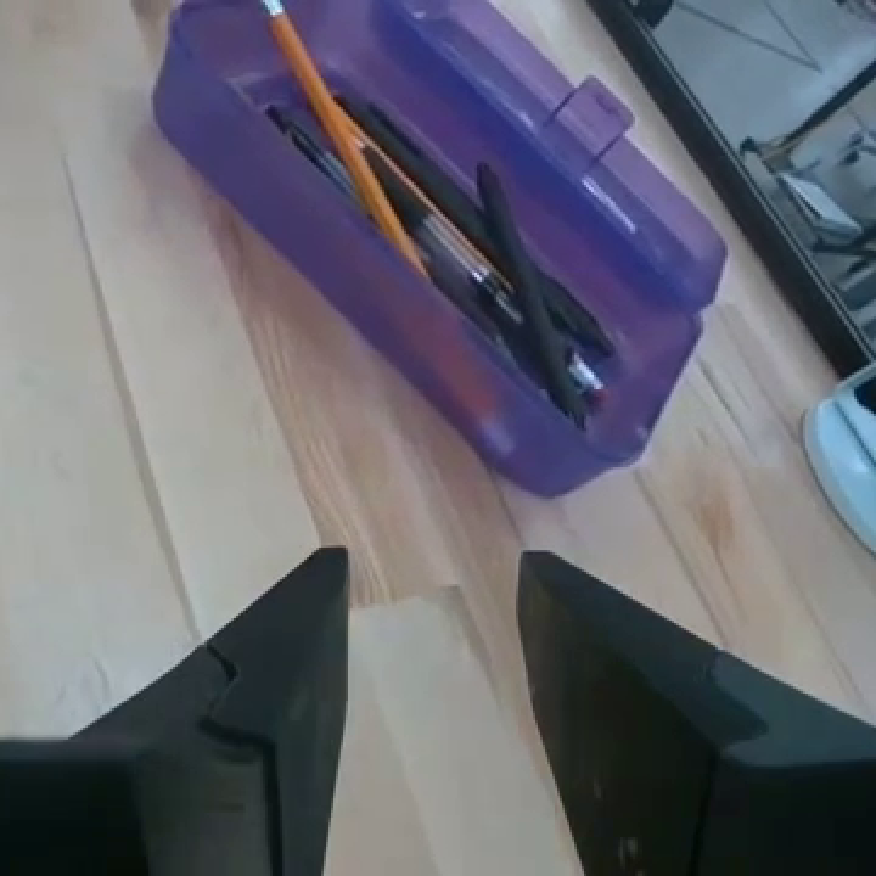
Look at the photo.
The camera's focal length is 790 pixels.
**Question:** how far from the purple supply box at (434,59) are the gripper tips right now
Measure in inches.
**Answer:** Looks like 12 inches.

**Question:** Lining up with the orange pencil at (288,37) — what's the left/right and up/down move for the gripper in inches?
**Answer:** 1 inch to the left and 4 inches up.

**Question:** How far forward must the end effector still travel before its fingertips draw level with the orange pencil at (288,37) in inches?
**Answer:** I'd say 8 inches.

